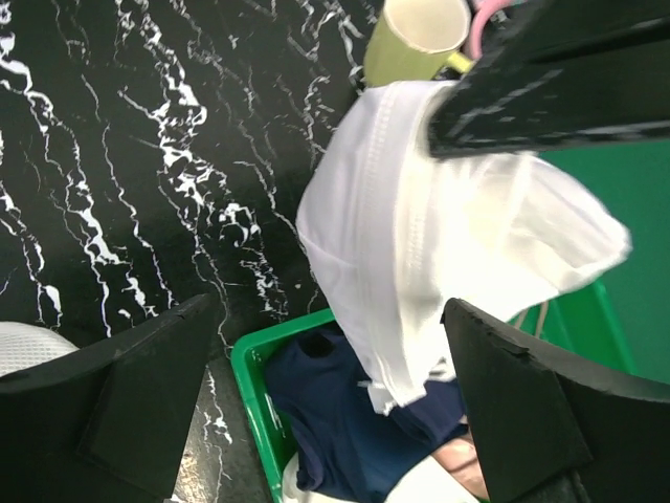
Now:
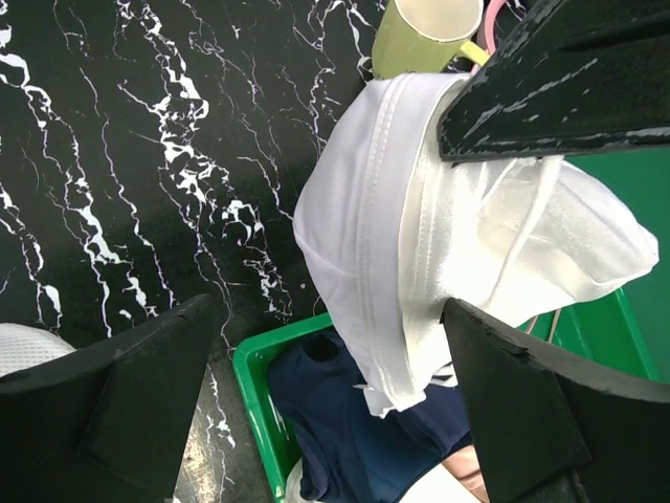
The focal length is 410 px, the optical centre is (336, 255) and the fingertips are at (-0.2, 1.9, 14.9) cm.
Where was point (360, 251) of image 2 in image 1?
[360, 243]
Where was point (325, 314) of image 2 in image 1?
[320, 312]
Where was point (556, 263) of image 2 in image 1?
[537, 254]
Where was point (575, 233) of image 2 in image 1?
[552, 222]
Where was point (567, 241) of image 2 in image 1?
[546, 231]
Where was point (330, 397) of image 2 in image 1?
[325, 392]
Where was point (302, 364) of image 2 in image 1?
[297, 360]
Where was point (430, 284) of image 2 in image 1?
[424, 275]
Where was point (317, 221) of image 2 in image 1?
[320, 217]
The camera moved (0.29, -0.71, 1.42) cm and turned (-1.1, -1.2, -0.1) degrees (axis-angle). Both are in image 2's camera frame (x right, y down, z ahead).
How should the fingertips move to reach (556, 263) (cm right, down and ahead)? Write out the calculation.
Same point in image 1: (537, 254)
Lens distortion: small
Without the rotation = (537, 254) rotated by (1.1, 1.2, 0.1) degrees = (548, 246)
Shift in y = 246 - 263 = -17 px
Pixels from centre = 246 - 255 = -9 px
Depth = (focal length × move down - pixels from centre × move ahead) / shift = (410 × (-0.71) - (-9) × 1.42) / (-17) = (-291.1 - (-12.78)) / (-17) = -278.32 / (-17) = 16.4 cm
Right of the camera = (x - centre x) × depth / focal length = (556 - 336) × 16.4 / 410 = 8.8 cm
Down from the camera = (y - centre y) × depth / focal length = (263 - 255) × 16.4 / 410 = 0.3 cm
From the fingertips = (right, down, depth) - fingertips = (8.8, 0.3, 16.4) - (-0.2, 1.9, 14.9) = (9.0, -1.6, 1.5) cm
Would closing now pinch that exact spot? no
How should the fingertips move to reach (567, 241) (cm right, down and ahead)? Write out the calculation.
Same point in image 1: (546, 231)
Lens distortion: small
Without the rotation = (546, 231) rotated by (1.1, 1.2, 0.1) degrees = (557, 223)
Shift in y = 223 - 241 = -18 px
Pixels from centre = 223 - 255 = -32 px
Depth = (focal length × move down - pixels from centre × move ahead) / shift = (410 × (-0.71) - (-32) × 1.42) / (-18) = (-291.1 - (-45.44)) / (-18) = -245.66 / (-18) = 13.6 cm
Right of the camera = (x - centre x) × depth / focal length = (567 - 336) × 13.6 / 410 = 7.7 cm
Down from the camera = (y - centre y) × depth / focal length = (241 - 255) × 13.6 / 410 = -0.5 cm
From the fingertips = (right, down, depth) - fingertips = (7.7, -0.5, 13.6) - (-0.2, 1.9, 14.9) = (7.9, -2.4, -1.3) cm
Would closing now pinch that exact spot? no
